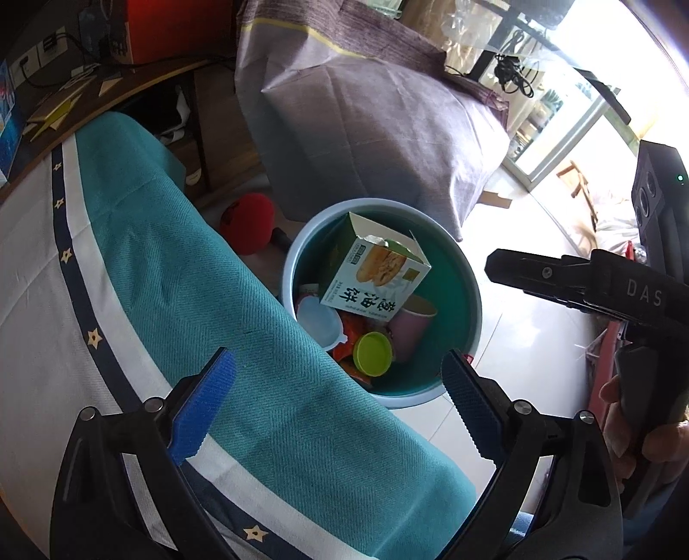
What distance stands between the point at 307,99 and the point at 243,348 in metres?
0.355

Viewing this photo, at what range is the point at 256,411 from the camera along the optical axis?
145 millimetres

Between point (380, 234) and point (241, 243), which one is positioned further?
point (241, 243)

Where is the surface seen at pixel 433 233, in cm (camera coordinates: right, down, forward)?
(12.3, -5.8, 31.6)

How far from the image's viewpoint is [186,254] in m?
0.174

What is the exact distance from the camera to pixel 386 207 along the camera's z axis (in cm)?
30.6

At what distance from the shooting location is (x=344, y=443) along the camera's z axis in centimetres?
15.0

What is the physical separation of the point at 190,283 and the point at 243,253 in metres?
0.515

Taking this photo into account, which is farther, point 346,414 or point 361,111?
point 361,111

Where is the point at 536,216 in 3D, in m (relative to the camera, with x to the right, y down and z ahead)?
(1.202, -0.379, 1.225)

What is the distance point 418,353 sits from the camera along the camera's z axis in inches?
13.75

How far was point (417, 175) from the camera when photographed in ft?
1.050

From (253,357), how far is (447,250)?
0.264 m

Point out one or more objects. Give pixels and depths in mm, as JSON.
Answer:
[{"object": "red ball", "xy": [248, 218], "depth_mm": 605}, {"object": "bin", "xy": [476, 302], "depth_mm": 283}]

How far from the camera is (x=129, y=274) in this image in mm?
156

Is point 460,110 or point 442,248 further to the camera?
point 460,110

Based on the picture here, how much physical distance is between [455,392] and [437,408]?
0.675 metres

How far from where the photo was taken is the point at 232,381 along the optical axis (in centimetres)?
10.7
